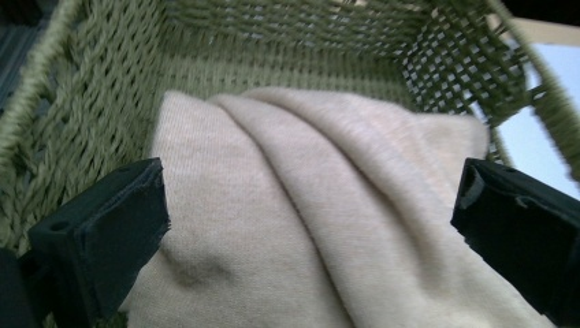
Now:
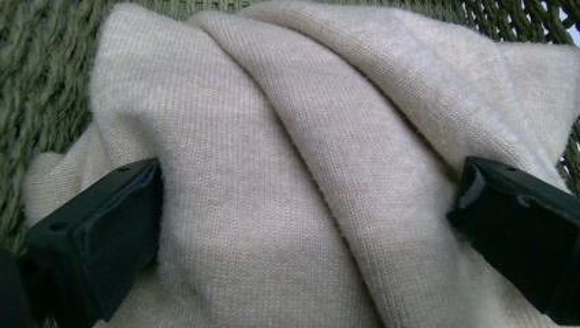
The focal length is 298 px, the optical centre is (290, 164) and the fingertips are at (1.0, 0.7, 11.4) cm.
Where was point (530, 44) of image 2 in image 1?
[439, 115]
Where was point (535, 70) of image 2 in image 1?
[443, 131]
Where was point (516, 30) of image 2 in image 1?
[444, 102]
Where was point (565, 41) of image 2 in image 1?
[469, 112]
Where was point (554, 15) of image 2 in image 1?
[464, 94]
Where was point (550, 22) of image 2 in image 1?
[461, 98]
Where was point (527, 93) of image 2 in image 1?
[439, 146]
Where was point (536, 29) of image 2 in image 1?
[454, 102]
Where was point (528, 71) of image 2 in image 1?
[439, 132]
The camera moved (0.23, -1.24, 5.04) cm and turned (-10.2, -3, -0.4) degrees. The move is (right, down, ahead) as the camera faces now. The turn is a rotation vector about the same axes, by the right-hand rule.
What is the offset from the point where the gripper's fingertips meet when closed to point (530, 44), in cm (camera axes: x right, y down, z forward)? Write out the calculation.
Match in image 1: (439, 115)
Lens distortion: small
With the camera's turn undone = (439, 115) rotated by (10.2, 3, 0.4) degrees = (467, 57)
Shift in x = 467 - 530 = -63 px
Pixels from centre = 467 - 290 = 177 px
Depth = (focal length * move right - pixels from centre * move ahead) / shift = (298 * 0.23 - 177 * 5.04) / (-63) = (68.54 - 892.08) / (-63) = -823.54 / (-63) = 13.1 cm
Right of the camera ~ 10.7 cm
Down from the camera ~ -5.3 cm
From the fingertips = (right, down, depth) - fingertips = (10.7, -5.3, 13.1) - (1.0, 0.7, 11.4) = (9.7, -6.0, 1.7) cm
Would closing now pinch that exact spot? no
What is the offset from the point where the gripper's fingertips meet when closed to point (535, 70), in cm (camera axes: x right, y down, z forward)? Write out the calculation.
Match in image 1: (443, 131)
Lens distortion: small
With the camera's turn undone = (443, 131) rotated by (10.2, 3, 0.4) degrees = (470, 75)
Shift in x = 470 - 535 = -65 px
Pixels from centre = 470 - 290 = 180 px
Depth = (focal length * move right - pixels from centre * move ahead) / shift = (298 * 0.23 - 180 * 5.04) / (-65) = (68.54 - 907.2) / (-65) = -838.66 / (-65) = 12.9 cm
Right of the camera = (x - centre x) * depth / focal length = (535 - 290) * 12.9 / 298 = 10.6 cm
Down from the camera = (y - centre y) * depth / focal length = (70 - 164) * 12.9 / 298 = -4.1 cm
From the fingertips = (right, down, depth) - fingertips = (10.6, -4.1, 12.9) - (1.0, 0.7, 11.4) = (9.6, -4.8, 1.5) cm
Would closing now pinch that exact spot? no
